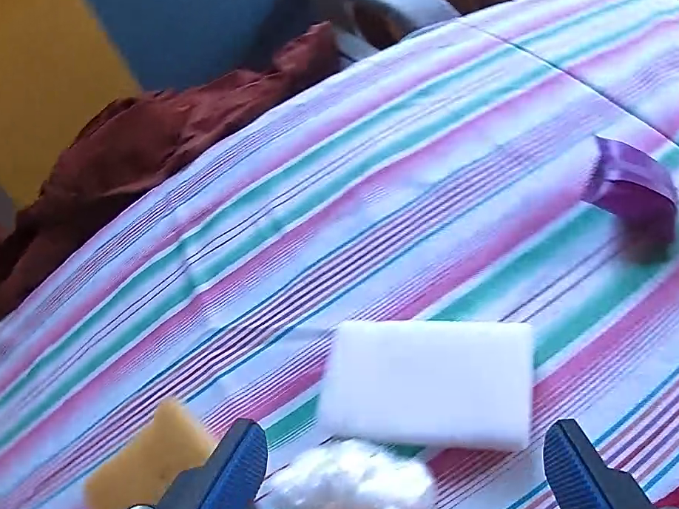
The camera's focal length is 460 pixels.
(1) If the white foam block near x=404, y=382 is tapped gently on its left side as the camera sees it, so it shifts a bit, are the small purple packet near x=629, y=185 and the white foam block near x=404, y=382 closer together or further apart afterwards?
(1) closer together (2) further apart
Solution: (1)
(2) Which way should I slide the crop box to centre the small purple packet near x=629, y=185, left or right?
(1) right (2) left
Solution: (1)
